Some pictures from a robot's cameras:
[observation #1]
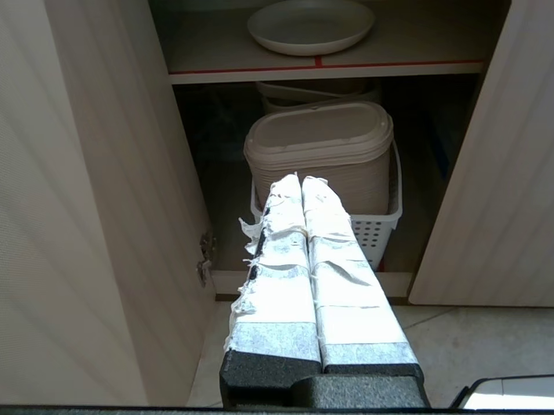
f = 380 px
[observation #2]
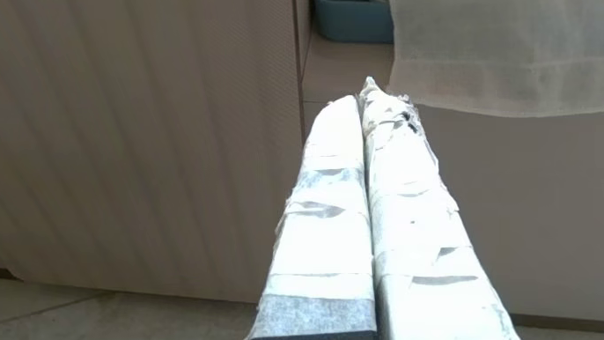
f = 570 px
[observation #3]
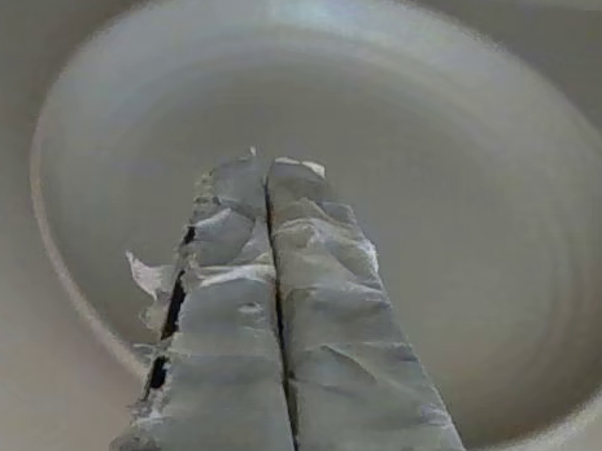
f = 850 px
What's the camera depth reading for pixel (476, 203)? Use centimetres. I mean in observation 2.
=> 53.0
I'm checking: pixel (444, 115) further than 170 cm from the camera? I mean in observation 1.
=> no
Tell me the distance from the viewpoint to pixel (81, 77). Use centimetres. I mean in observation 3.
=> 27.0
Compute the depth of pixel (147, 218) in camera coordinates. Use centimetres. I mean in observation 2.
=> 60.2
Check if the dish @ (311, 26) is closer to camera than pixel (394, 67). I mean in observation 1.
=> no
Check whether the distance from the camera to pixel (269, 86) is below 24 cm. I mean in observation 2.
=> no
